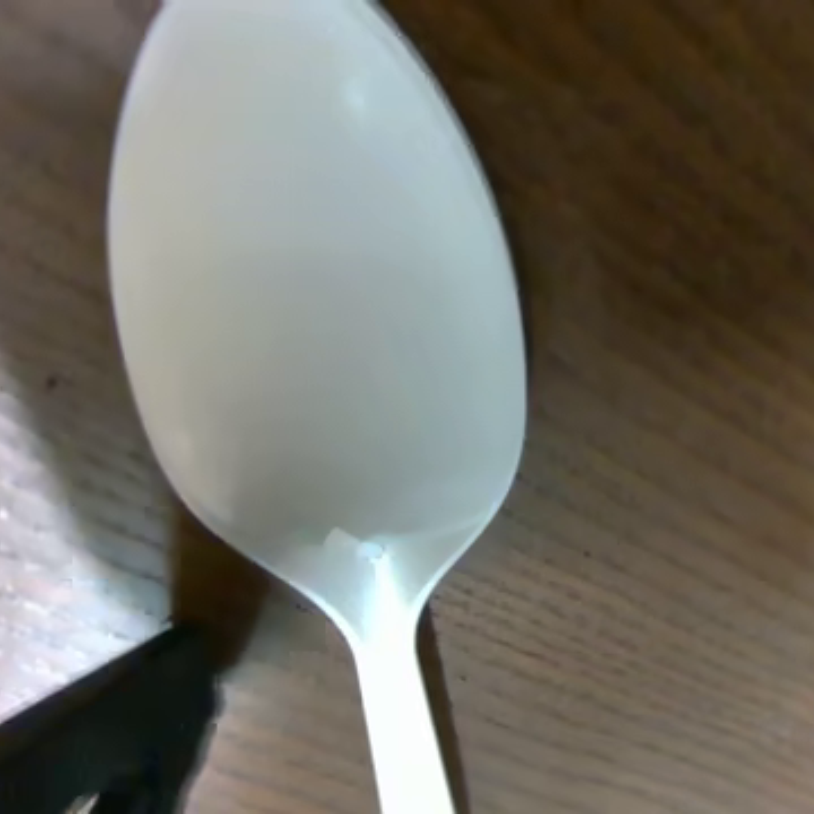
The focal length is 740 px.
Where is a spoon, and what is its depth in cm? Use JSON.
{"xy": [313, 283], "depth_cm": 6.7}
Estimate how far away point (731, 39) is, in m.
0.061
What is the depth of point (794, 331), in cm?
7.7
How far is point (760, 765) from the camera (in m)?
0.124
